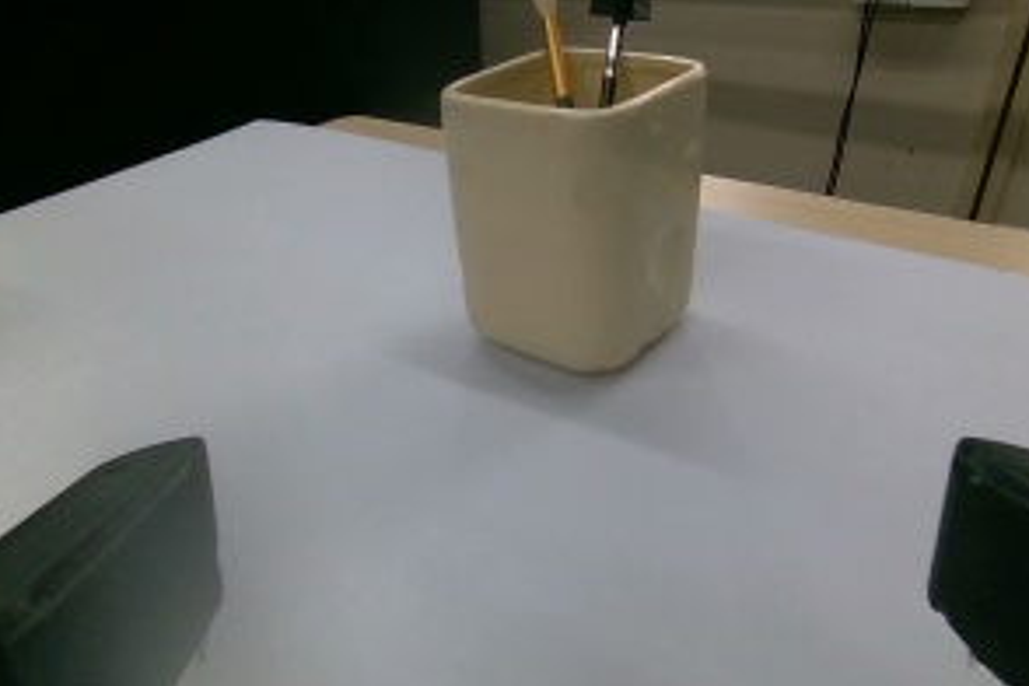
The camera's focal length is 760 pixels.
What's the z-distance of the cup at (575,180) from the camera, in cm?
Roughly 26.0 centimetres from the viewpoint.

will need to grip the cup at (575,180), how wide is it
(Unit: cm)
Around 9.8 centimetres across.

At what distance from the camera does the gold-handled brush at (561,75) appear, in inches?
12.5 inches.

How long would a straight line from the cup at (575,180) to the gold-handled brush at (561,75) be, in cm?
8.3 centimetres or so.

